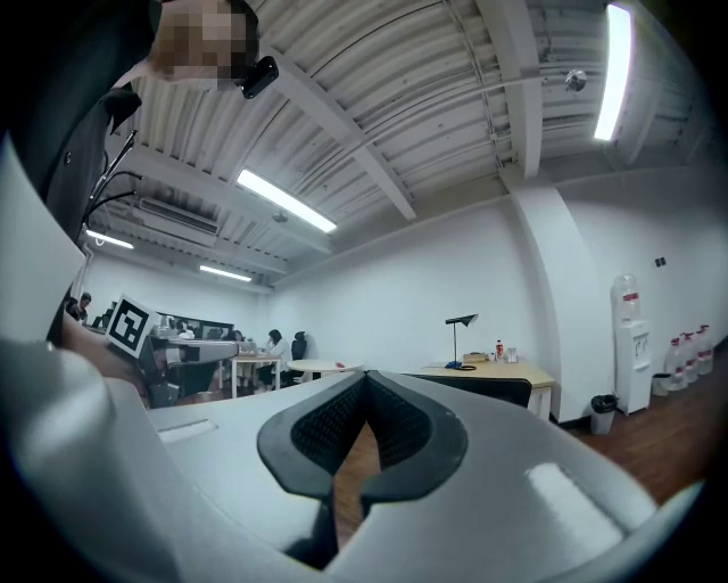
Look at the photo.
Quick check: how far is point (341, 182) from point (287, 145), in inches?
Approx. 34.1 inches.

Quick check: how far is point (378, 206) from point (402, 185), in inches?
Approx. 24.1 inches.

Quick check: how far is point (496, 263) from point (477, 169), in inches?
Approx. 52.2 inches.

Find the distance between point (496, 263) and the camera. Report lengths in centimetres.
Approx. 177.4 centimetres.

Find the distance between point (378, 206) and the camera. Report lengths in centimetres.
Approx. 267.1 centimetres.

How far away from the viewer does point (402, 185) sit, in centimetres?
Approx. 214.8 centimetres.

